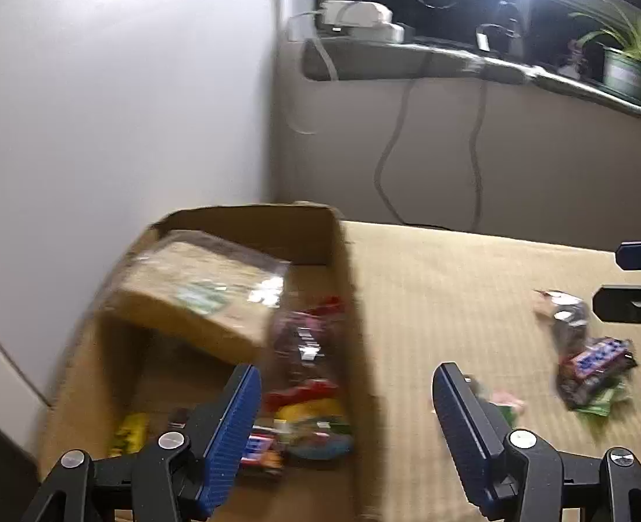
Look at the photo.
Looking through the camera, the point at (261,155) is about 0.598 m away.
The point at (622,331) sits 0.258 m from the camera.
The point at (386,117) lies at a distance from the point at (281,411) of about 0.554 m.
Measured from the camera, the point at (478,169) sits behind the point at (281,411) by 0.437 m.
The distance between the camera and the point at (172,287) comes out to 0.221 m.
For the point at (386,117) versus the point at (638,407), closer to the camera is the point at (638,407).
